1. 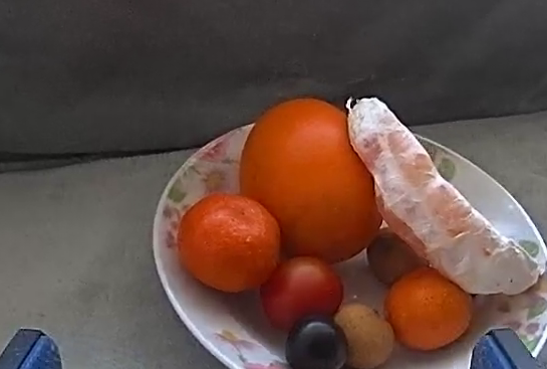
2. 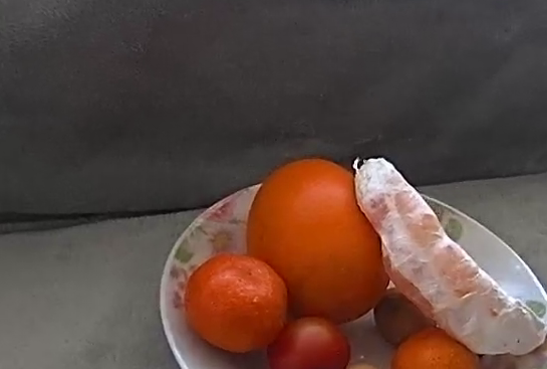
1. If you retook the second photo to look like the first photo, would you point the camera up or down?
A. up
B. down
B
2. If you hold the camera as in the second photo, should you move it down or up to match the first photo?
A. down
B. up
A
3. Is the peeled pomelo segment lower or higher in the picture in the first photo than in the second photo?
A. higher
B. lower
A
